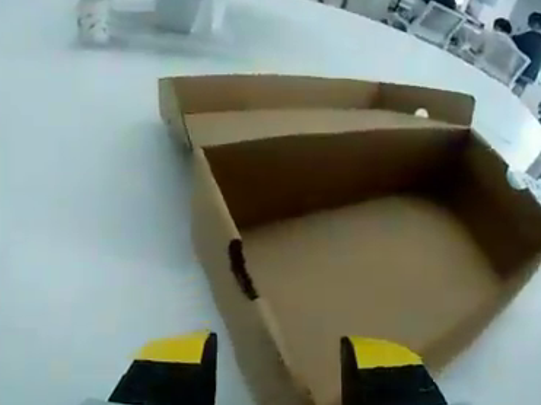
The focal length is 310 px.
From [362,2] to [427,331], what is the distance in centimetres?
323.5

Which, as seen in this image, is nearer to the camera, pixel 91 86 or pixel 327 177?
pixel 327 177

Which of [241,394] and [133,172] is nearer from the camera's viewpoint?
[241,394]

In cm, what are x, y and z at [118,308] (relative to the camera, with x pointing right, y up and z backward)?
(-10.0, -7.0, -17.8)

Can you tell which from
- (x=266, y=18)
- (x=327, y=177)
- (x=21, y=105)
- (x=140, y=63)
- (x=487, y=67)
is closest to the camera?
(x=327, y=177)

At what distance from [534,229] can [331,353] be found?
0.237m

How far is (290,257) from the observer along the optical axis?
0.228m

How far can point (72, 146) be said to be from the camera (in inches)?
10.19

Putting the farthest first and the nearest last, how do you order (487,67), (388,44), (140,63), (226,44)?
(487,67) → (388,44) → (226,44) → (140,63)

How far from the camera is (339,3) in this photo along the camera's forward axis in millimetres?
2412

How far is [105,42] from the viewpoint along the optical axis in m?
0.419

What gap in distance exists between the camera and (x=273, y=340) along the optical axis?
106mm

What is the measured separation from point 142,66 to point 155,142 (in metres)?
0.176

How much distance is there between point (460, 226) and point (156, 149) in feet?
1.084

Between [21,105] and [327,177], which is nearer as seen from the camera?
[327,177]

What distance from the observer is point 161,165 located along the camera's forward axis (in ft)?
0.878

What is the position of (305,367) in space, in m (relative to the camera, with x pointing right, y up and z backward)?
(0.022, -0.103, -0.173)

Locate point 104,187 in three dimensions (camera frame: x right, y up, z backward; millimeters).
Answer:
(-142, 14, -238)

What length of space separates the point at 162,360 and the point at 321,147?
0.167m

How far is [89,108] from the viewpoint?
0.984 ft

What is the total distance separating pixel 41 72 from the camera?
0.337 metres

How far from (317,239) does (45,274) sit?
8.37 inches

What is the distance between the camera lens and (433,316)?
21.8cm
